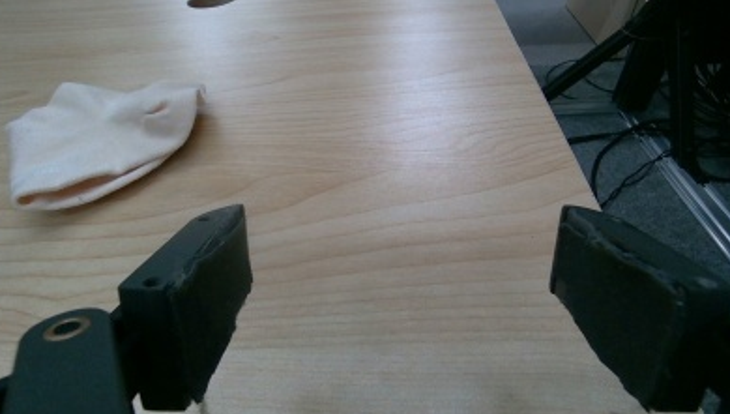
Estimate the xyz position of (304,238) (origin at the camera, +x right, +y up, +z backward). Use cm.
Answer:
(-2.5, -1.3, -16.5)

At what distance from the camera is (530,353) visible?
0.411ft

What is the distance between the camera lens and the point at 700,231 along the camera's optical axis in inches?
37.28

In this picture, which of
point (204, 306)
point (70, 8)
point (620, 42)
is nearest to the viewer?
point (204, 306)

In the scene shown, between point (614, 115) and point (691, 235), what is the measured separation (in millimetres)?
499

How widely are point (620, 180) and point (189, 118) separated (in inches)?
46.67

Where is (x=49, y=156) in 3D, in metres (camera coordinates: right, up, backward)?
(-0.153, 0.024, -0.196)

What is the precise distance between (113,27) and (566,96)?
1381 mm

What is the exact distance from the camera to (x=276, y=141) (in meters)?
0.21

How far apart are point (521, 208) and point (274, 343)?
0.358 feet

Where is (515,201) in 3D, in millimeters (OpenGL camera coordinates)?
(63, 2, -170)

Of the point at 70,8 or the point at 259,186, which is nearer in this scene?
the point at 259,186

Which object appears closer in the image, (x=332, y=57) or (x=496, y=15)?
(x=332, y=57)

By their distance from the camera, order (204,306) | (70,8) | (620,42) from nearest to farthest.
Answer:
(204,306), (70,8), (620,42)

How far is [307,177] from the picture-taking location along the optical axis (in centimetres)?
19.2

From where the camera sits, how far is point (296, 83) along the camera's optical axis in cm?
25.5

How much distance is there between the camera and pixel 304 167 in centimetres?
19.7

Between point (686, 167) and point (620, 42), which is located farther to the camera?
point (620, 42)

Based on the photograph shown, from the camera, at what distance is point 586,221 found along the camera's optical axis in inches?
3.23

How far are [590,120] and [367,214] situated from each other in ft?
4.43

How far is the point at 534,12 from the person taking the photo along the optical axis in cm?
183.8

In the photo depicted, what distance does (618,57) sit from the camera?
1.42 metres

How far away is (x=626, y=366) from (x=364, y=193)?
0.408 feet
